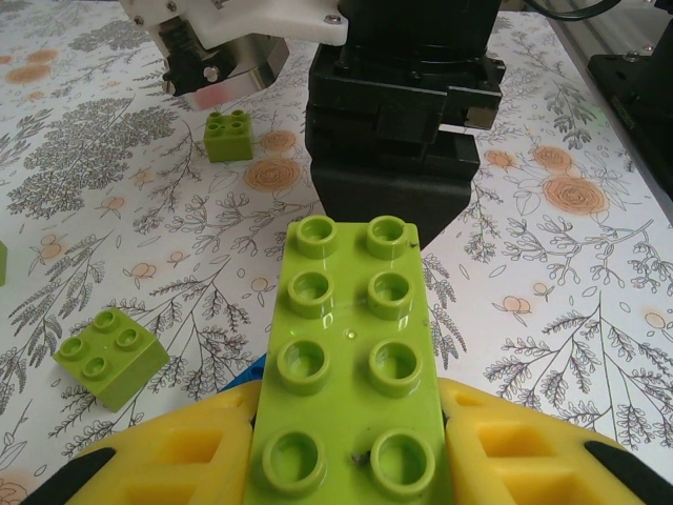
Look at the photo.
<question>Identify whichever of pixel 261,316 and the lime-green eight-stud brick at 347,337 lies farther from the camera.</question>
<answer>Pixel 261,316 lies farther out.</answer>
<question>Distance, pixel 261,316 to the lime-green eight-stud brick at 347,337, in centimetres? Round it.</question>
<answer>roughly 14 cm</answer>
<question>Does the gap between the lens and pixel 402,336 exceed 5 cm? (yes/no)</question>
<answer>yes</answer>
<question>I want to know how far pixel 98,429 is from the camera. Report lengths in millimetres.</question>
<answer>I'd say 171 mm.</answer>
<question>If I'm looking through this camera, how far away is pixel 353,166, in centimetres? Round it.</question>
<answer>Estimated at 15 cm.</answer>
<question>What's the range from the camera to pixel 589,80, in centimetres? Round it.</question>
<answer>It's roughly 37 cm from the lens.</answer>
